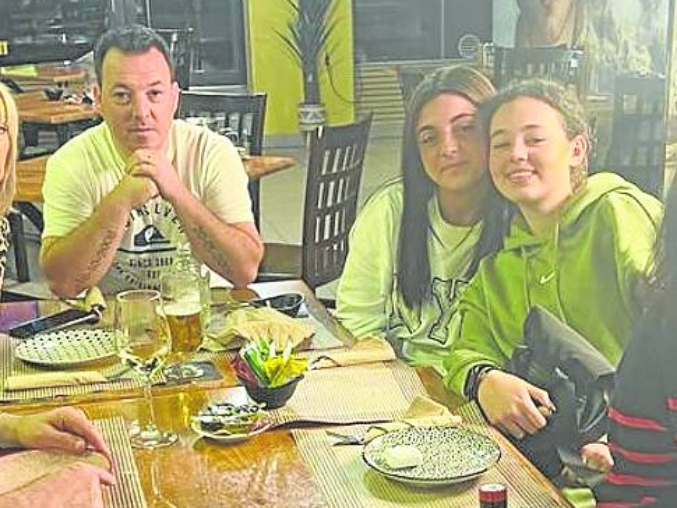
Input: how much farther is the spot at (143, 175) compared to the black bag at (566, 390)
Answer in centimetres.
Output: around 107 centimeters
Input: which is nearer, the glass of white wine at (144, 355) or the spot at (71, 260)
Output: the glass of white wine at (144, 355)
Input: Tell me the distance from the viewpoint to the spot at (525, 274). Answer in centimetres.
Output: around 226 centimeters
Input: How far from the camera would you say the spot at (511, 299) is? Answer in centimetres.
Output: around 231 centimeters
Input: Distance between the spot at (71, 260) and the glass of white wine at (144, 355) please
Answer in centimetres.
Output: around 94 centimeters
